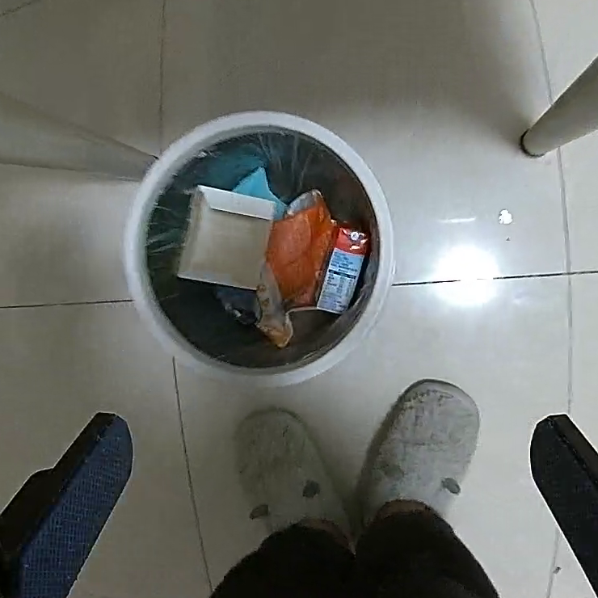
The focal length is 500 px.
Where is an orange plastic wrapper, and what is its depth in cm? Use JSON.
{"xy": [300, 245], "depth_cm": 48.1}
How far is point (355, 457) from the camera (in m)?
0.693
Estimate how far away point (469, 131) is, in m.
0.658
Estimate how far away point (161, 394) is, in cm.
71.7
